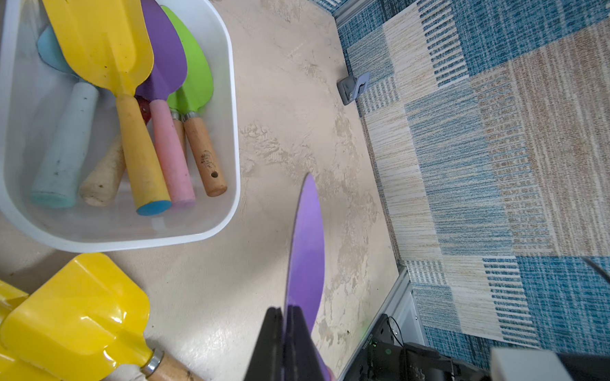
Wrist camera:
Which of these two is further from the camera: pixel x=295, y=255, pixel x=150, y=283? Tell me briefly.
I'd go with pixel x=150, y=283.
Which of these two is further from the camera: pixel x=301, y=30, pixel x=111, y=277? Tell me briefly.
I'd go with pixel x=301, y=30.
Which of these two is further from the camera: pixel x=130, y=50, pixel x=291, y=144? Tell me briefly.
I'd go with pixel x=291, y=144.
